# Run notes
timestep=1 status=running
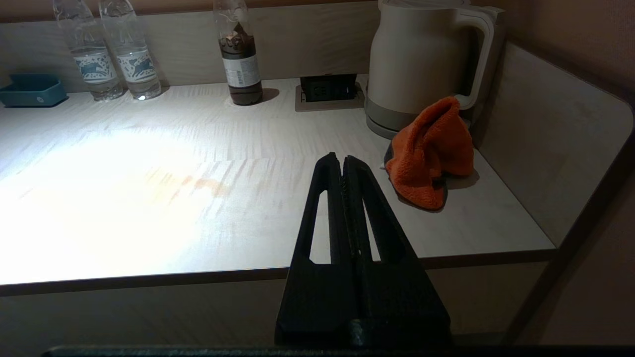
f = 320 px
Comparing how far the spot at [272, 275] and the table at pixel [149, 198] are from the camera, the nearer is the spot at [272, 275].
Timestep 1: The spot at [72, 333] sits 37.3 centimetres from the camera.
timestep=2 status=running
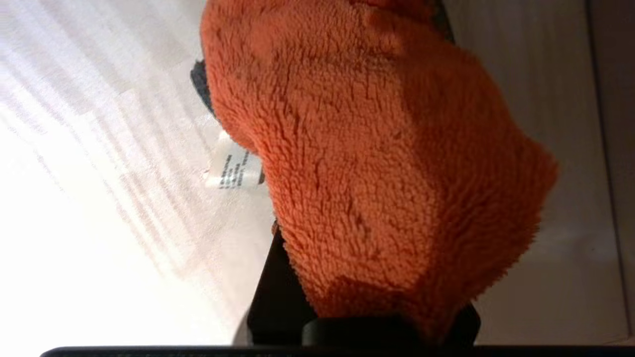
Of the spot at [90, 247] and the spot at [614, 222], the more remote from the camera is the spot at [90, 247].
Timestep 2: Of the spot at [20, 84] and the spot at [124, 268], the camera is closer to the spot at [20, 84].
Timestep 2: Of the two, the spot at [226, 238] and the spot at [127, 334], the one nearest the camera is the spot at [226, 238].
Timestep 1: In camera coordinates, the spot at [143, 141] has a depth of 54.1 centimetres.
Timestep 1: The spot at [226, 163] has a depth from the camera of 47.6 centimetres.
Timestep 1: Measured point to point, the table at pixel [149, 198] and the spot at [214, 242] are 13.2 centimetres apart.
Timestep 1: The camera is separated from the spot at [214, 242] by 35.4 centimetres.
